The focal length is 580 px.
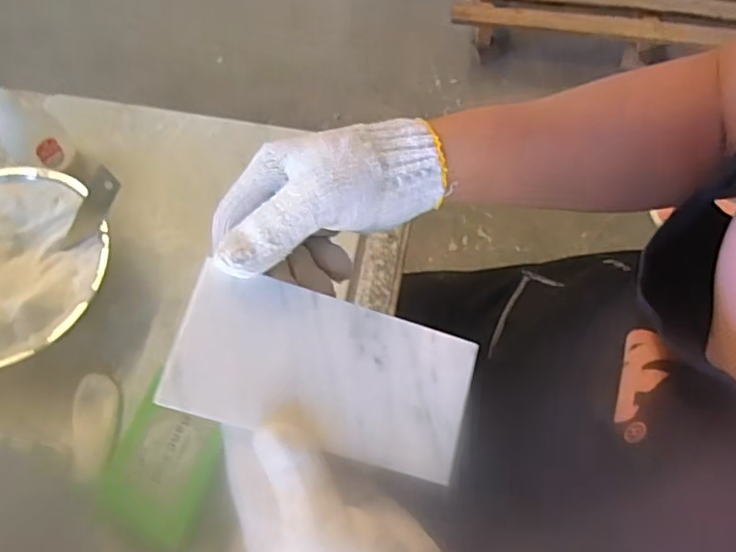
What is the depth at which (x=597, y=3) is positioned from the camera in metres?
1.800

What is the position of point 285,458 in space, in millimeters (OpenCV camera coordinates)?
(-39, 86, 275)

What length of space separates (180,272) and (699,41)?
71.23 inches

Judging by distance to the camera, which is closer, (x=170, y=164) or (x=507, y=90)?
(x=170, y=164)

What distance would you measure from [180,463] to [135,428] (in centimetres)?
3.4

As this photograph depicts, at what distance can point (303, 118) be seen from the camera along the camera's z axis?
2.139 m

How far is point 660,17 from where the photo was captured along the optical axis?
1802 millimetres

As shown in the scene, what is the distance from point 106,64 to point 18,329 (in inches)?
76.47

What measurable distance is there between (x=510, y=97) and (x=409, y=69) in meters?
0.399

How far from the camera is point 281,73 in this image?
1998mm

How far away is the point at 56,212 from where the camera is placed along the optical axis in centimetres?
41.4

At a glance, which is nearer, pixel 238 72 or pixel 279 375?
pixel 279 375

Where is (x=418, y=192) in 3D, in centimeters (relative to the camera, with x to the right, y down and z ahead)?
(2.8, -4.6, 32.2)

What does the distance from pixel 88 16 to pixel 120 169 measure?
5.900ft

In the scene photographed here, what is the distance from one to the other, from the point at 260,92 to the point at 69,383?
1.790 metres

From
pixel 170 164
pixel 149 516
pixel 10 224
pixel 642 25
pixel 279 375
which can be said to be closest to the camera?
pixel 279 375

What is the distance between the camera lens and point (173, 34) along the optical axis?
1.906 m

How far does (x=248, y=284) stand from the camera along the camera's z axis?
0.965 ft

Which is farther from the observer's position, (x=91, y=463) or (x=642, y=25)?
(x=642, y=25)

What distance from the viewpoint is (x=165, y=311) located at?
1.378ft

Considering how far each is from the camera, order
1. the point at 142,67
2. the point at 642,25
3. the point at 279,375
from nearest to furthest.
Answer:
the point at 279,375 < the point at 642,25 < the point at 142,67

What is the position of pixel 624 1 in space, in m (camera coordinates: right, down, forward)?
(0.799, -0.855, 1.806)

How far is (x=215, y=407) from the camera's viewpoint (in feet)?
0.921
